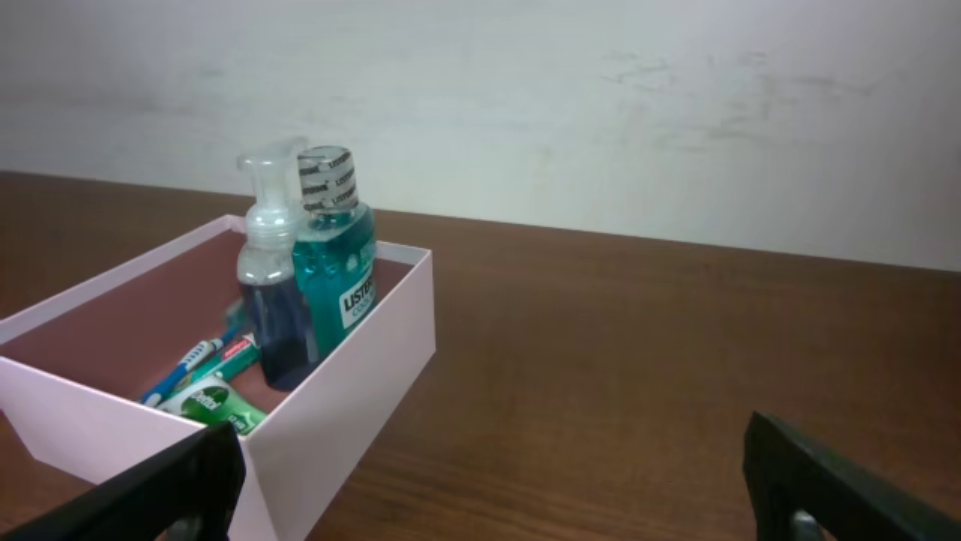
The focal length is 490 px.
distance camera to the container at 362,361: 286 mm
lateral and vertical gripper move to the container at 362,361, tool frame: 68 mm left, then 97 mm down
